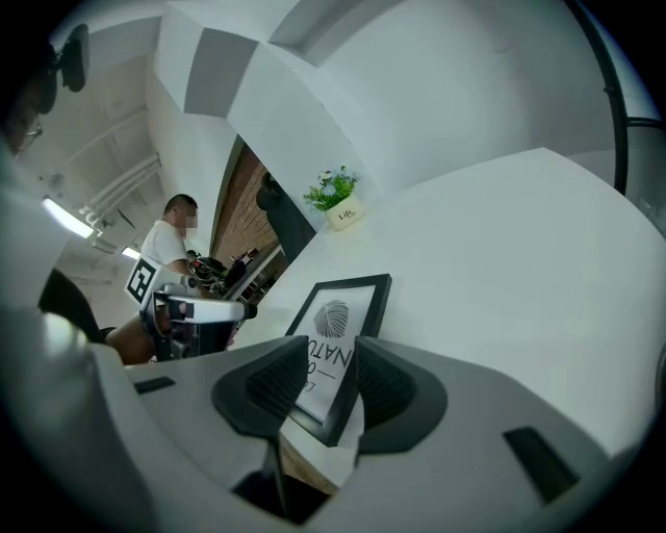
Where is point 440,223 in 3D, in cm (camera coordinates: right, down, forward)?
(19.2, -7.1, 24.1)

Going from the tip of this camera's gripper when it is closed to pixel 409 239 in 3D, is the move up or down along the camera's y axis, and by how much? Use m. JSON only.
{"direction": "up", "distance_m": 0.095}

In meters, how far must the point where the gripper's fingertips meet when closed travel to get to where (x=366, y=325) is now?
0.085

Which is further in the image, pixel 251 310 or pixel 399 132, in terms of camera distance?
pixel 399 132

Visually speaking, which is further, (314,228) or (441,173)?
(314,228)

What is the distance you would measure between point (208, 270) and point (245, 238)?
2.623 feet

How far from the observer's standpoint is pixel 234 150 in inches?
30.53

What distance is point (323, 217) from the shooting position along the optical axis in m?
0.719

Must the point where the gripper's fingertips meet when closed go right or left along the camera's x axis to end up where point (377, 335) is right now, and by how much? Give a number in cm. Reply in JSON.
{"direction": "right", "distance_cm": 5.8}

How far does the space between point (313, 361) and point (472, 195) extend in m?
0.402

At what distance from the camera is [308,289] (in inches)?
13.68

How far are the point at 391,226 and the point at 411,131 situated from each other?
1.106 feet

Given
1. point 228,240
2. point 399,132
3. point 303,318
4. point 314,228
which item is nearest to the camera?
point 303,318

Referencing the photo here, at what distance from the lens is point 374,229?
0.381 meters

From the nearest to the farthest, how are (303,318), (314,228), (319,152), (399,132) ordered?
(303,318), (399,132), (319,152), (314,228)

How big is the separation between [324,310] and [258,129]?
770mm

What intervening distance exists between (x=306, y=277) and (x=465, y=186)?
0.440m

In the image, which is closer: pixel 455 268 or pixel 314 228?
pixel 455 268

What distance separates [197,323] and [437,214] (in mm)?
418

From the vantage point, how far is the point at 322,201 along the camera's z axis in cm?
45.4

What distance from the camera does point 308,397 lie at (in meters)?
0.144

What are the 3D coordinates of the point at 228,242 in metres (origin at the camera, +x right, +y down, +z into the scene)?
(-1.811, -0.374, 2.451)

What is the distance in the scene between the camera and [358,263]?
30.8 cm

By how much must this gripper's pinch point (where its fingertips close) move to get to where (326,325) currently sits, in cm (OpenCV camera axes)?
(-0.2, 3.7, 11.3)

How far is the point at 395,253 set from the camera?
0.260 metres

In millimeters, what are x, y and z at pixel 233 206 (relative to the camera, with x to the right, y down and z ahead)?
(-1069, -617, 1494)

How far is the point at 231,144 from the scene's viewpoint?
0.720m
